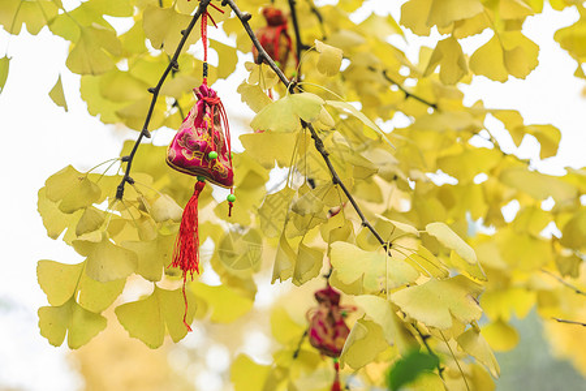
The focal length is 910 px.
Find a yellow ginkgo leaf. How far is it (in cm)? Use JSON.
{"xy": [369, 267], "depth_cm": 66.3}
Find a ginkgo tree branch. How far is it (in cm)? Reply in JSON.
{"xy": [404, 89], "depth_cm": 102.9}
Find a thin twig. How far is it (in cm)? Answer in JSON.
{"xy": [341, 184], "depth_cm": 70.9}
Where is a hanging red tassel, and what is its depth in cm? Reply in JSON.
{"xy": [189, 243], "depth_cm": 75.0}
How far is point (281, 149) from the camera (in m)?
0.797
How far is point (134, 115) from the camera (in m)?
0.925
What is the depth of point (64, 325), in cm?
78.2
